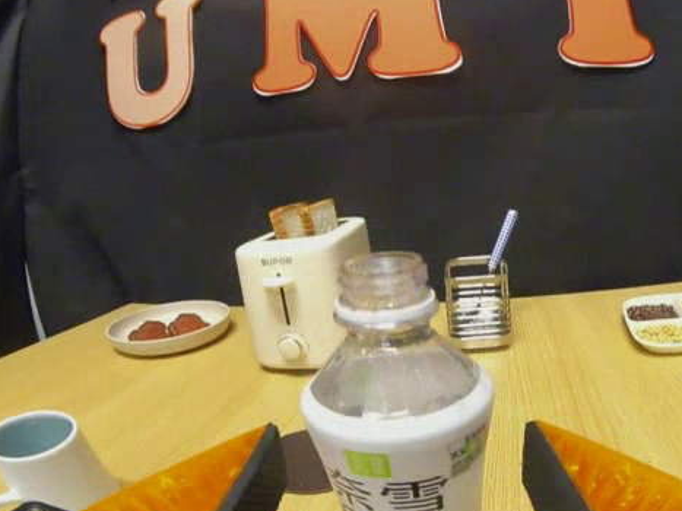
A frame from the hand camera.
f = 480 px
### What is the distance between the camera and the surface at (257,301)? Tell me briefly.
The surface at (257,301) sits 49.3 cm from the camera.

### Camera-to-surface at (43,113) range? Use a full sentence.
The surface at (43,113) has a depth from the camera of 99.3 cm.

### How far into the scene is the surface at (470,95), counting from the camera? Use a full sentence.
The camera's distance to the surface at (470,95) comes out to 61.9 cm.

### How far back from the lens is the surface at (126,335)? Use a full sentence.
The surface at (126,335) appears at a camera distance of 65.8 cm.

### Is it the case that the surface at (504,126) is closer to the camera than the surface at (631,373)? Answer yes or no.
no

